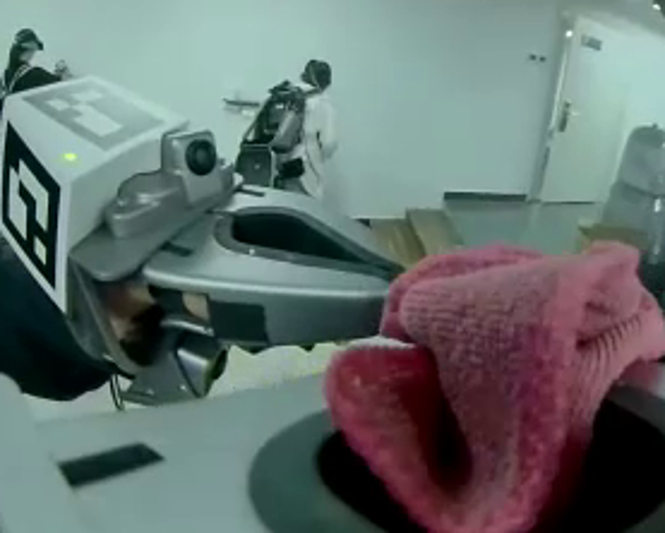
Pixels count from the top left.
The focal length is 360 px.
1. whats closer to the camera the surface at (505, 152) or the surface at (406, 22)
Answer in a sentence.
Between the surface at (406, 22) and the surface at (505, 152), the nearer to the camera turns out to be the surface at (406, 22).
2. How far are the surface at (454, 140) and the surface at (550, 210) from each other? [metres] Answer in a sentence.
The distance separating the surface at (454, 140) and the surface at (550, 210) is roughly 1.36 m.
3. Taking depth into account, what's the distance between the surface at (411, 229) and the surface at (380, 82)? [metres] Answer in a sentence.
The actual distance between the surface at (411, 229) and the surface at (380, 82) is close to 1.32 m.
